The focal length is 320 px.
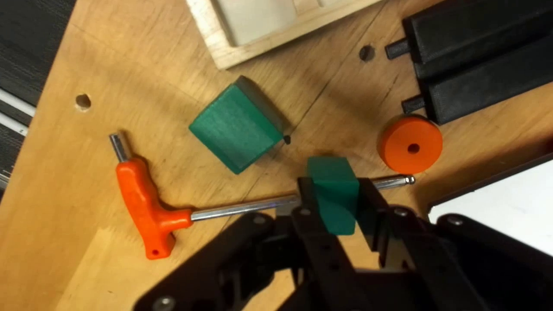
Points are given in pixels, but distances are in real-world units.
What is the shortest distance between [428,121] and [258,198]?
0.394ft

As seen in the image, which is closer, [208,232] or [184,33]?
[184,33]

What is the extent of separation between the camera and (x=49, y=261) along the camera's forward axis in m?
0.246

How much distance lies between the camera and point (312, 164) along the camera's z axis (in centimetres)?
18.6

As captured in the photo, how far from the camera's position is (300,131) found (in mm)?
201

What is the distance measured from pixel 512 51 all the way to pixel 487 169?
0.258 ft

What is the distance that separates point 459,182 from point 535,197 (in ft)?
0.145

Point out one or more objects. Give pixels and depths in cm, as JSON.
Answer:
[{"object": "green block", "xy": [335, 196], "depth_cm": 16.5}]

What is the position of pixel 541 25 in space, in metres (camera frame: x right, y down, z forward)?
(0.139, -0.070, 0.168)

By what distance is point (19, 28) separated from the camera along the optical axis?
1013 mm

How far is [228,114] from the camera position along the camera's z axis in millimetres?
168

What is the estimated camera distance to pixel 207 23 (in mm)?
165

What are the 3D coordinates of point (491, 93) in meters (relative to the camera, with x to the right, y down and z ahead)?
(0.120, -0.035, 0.177)

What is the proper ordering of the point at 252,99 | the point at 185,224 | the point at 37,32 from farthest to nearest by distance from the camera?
the point at 37,32, the point at 185,224, the point at 252,99

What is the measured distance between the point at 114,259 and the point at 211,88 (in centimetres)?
15.8

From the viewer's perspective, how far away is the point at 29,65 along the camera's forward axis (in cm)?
105.8

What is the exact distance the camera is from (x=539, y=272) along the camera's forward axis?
0.094 m

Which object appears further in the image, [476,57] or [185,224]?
[185,224]
